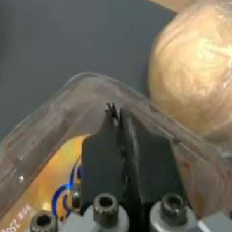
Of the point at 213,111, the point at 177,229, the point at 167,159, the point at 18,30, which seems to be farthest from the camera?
the point at 18,30

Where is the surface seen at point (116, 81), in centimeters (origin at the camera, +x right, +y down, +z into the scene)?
(0.0, -2.1, 24.4)

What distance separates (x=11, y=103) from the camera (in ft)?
0.763

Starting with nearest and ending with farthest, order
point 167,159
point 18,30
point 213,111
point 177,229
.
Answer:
1. point 177,229
2. point 167,159
3. point 213,111
4. point 18,30

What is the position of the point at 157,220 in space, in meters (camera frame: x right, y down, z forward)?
(0.012, 0.023, 0.093)

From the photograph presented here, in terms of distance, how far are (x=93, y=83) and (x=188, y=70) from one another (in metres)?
0.074

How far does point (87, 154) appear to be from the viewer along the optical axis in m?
0.117

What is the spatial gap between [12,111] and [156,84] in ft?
0.352

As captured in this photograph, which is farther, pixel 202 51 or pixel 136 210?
pixel 202 51

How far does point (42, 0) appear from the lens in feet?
1.080

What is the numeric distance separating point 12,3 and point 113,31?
4.53 inches

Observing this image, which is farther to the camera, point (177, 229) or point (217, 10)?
point (217, 10)

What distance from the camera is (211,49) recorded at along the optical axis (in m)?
0.194

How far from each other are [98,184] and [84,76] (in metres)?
0.150

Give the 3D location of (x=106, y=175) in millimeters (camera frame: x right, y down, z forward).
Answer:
(-4, 16, 109)

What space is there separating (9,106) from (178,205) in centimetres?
17.0

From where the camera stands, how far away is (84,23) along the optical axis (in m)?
0.303

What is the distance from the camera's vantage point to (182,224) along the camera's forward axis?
3.63 inches

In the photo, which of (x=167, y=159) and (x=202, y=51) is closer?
(x=167, y=159)

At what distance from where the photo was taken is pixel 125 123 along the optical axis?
131 mm

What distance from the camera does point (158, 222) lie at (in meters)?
0.092

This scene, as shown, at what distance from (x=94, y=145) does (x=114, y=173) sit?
0.015 m

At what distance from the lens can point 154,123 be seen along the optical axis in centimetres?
20.1
